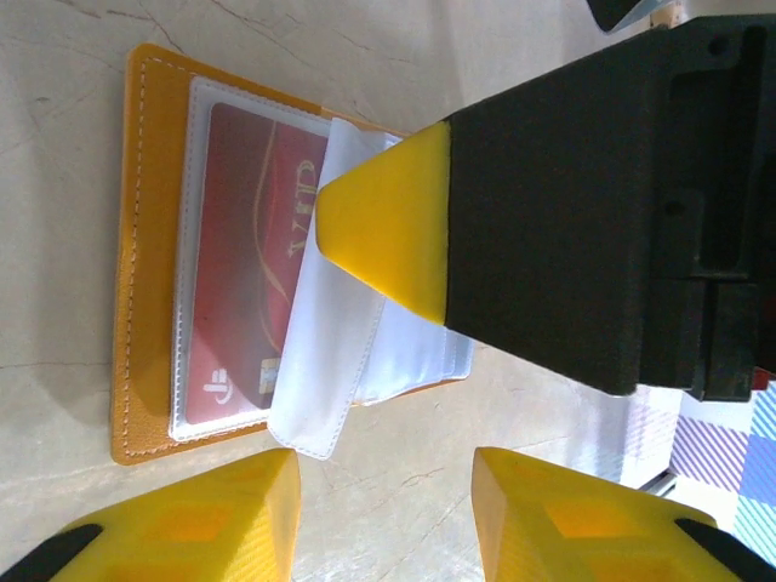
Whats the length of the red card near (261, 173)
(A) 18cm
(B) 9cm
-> (B) 9cm
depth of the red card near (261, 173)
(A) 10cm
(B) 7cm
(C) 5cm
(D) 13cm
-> (D) 13cm
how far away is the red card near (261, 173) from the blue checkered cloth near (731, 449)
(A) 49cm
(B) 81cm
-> (B) 81cm
